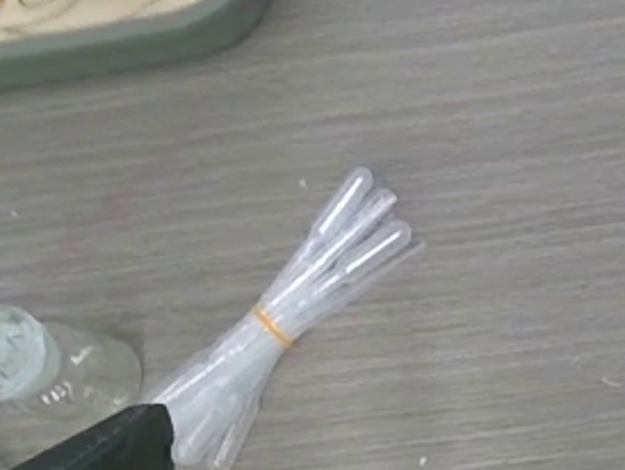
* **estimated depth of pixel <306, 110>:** 476 mm.
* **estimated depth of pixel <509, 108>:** 452 mm.
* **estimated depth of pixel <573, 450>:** 396 mm.
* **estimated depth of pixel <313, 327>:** 434 mm.
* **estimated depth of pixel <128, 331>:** 463 mm.
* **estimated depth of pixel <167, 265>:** 468 mm.
